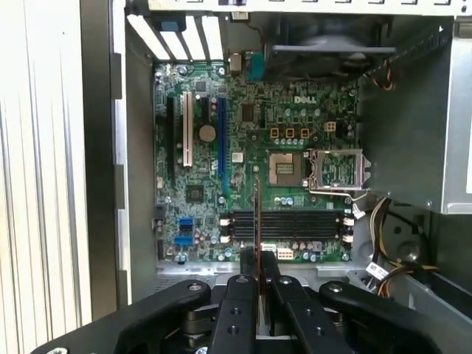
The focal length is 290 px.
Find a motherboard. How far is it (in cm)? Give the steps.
Pixel: (231, 129)
Endpoints: (155, 158), (362, 157)
Size in the image = √((362 − 155)² + (158 − 157)²) = 207 px
Actual size ≈ 24.3 cm
Depth = focal length × actual size / size in the image = 290 × 24.3 / 207 = 34.0 cm
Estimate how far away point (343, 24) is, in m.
0.21
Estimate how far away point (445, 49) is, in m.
0.21
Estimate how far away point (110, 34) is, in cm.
19.3
